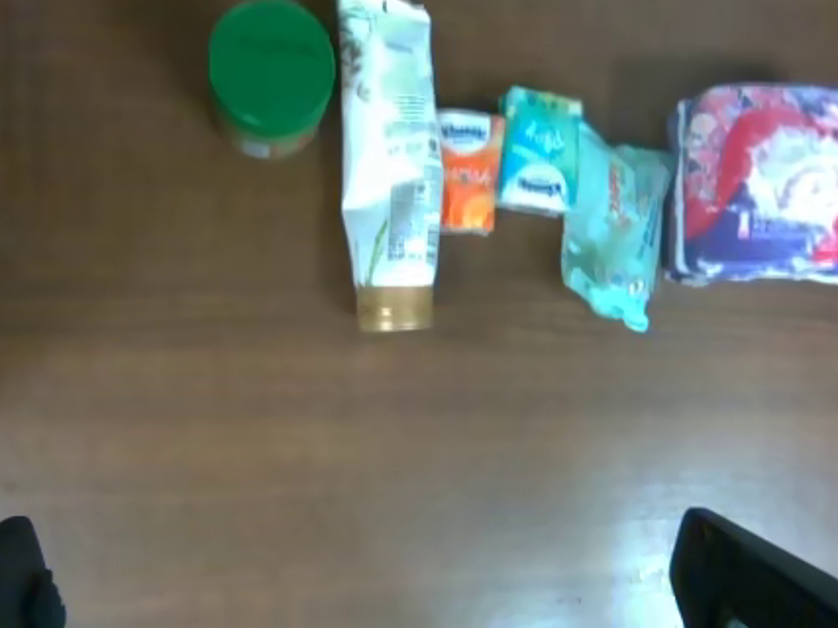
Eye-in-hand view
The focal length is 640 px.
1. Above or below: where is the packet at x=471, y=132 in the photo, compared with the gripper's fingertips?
above
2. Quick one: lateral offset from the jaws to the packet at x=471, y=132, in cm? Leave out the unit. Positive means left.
-6.9
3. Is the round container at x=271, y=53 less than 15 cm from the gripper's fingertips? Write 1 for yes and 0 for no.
0
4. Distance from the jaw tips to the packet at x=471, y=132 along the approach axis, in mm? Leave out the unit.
349
